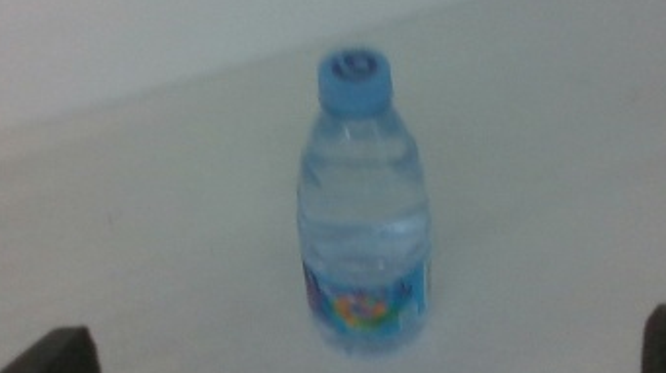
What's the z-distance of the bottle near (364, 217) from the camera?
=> In this image, the depth of the bottle near (364, 217) is roughly 41.5 cm.
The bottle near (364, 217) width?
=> The true width of the bottle near (364, 217) is 6.3 cm.
